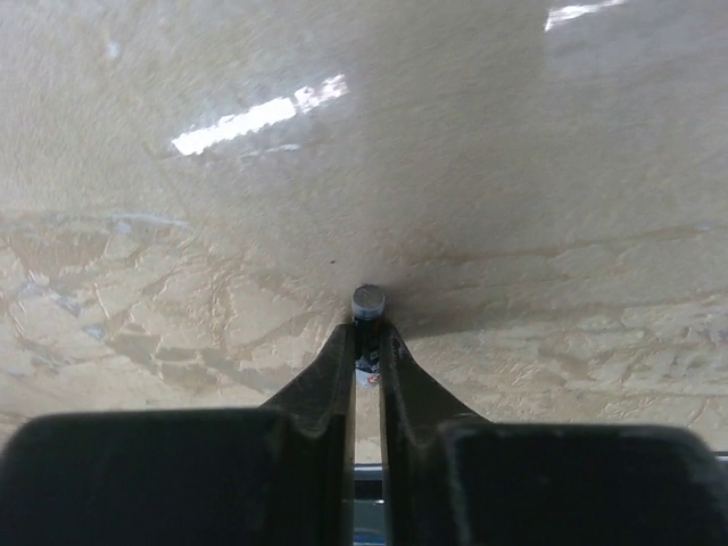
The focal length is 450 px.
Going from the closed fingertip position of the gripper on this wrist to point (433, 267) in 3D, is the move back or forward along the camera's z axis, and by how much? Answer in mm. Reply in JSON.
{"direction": "back", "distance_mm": 24}

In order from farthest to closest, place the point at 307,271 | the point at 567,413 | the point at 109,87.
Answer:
the point at 567,413, the point at 307,271, the point at 109,87

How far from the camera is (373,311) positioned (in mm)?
136

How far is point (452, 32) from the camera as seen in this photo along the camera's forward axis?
0.083m

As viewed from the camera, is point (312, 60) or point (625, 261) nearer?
point (312, 60)

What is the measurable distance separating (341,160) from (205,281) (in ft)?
0.221

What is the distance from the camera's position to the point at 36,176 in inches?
4.88

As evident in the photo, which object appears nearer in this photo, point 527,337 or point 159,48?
point 159,48

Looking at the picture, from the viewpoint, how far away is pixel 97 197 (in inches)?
4.96

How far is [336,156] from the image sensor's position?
0.346 ft

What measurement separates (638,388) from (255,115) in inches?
5.78

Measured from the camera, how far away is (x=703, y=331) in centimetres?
12.7

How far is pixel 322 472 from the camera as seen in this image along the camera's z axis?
6.3 centimetres

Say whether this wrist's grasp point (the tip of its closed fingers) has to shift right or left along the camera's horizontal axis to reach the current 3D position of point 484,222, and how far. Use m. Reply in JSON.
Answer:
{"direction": "right", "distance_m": 0.029}

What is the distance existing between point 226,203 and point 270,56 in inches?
1.67

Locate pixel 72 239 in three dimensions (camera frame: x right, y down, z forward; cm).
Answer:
(-9.5, -1.3, 14.0)

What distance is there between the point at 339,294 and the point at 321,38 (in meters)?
0.073

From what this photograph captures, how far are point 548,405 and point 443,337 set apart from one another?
0.054 m

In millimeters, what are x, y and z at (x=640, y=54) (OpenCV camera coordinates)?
(49, -41, 81)

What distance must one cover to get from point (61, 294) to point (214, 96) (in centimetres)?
11.0

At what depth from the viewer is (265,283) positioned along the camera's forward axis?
0.462 feet

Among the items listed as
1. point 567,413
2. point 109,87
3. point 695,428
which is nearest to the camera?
point 695,428

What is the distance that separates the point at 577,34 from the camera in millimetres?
80

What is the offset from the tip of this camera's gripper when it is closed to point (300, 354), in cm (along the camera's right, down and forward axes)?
(-2.5, 1.0, 1.6)

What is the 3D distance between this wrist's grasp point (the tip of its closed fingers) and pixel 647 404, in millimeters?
102

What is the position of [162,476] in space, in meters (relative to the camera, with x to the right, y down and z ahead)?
(-0.015, 0.014, 0.031)

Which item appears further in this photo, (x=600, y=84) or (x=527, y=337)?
(x=527, y=337)
